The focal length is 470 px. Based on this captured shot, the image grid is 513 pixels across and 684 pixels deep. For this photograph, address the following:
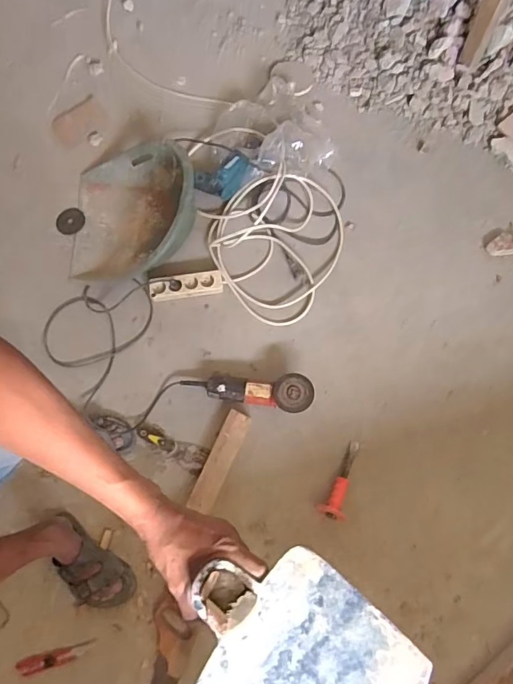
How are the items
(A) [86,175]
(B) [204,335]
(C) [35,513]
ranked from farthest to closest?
(A) [86,175]
(B) [204,335]
(C) [35,513]

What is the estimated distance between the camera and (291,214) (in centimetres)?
142.4

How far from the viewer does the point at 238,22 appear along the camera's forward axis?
1692 millimetres

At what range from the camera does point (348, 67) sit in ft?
5.213

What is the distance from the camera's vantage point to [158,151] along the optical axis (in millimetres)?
1421

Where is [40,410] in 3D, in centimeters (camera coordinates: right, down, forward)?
(-18.1, 5.8, 40.1)

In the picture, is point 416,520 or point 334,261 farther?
point 334,261

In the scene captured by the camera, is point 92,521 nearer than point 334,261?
Yes

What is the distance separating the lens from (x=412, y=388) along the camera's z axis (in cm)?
123.5

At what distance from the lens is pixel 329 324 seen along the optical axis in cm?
132.0

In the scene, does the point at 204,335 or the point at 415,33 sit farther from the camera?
the point at 415,33

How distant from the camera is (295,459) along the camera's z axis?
4.009 feet

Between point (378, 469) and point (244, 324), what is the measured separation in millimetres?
526

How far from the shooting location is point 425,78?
1.540 meters

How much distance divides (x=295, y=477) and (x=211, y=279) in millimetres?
591

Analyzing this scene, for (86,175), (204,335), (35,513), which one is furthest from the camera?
(86,175)

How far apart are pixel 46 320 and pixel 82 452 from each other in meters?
0.973

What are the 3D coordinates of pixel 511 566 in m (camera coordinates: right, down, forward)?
(0.593, 0.523, 1.070)

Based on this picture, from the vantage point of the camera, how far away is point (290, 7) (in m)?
1.700

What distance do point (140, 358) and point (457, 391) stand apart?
0.855 metres

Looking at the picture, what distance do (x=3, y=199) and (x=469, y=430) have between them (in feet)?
5.053

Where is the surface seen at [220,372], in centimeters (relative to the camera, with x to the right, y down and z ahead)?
(-9.7, 8.4, 129.4)

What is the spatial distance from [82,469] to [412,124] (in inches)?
60.09
